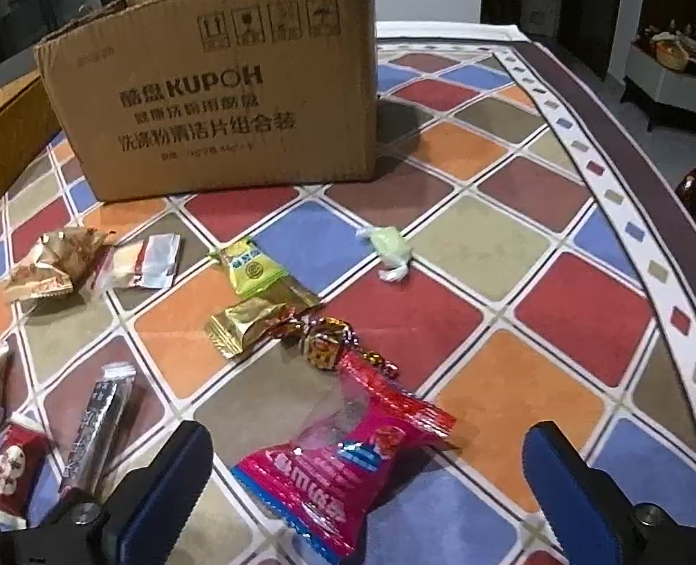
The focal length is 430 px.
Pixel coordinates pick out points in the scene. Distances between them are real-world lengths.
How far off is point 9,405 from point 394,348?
0.237 m

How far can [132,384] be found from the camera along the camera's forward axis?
0.655 ft

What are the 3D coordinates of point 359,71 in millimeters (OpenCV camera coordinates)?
(6, -122, 226)

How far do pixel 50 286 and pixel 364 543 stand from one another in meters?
0.234

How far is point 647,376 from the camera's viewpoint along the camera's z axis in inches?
6.78

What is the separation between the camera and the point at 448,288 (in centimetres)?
22.2

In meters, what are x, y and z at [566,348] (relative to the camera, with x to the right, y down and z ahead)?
(0.108, 0.032, 0.190)

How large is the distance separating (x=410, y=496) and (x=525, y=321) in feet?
0.346

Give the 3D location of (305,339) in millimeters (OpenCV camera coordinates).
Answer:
(-19, 25, 190)

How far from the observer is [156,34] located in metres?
0.204

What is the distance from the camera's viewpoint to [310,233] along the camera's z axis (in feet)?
0.858

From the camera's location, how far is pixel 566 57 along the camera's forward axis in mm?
2456

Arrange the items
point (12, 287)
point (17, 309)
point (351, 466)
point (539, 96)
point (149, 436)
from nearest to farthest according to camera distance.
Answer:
point (351, 466) → point (149, 436) → point (12, 287) → point (17, 309) → point (539, 96)

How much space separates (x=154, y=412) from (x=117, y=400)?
2.0cm

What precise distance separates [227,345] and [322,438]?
7.6 centimetres

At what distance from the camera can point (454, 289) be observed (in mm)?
222

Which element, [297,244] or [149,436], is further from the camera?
[297,244]

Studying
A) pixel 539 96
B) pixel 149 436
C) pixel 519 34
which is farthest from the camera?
pixel 519 34

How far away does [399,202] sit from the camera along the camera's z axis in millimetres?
273

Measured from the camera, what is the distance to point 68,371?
0.683 feet

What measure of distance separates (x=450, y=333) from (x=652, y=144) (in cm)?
215.0

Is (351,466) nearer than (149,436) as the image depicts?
Yes

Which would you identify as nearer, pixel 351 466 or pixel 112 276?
pixel 351 466
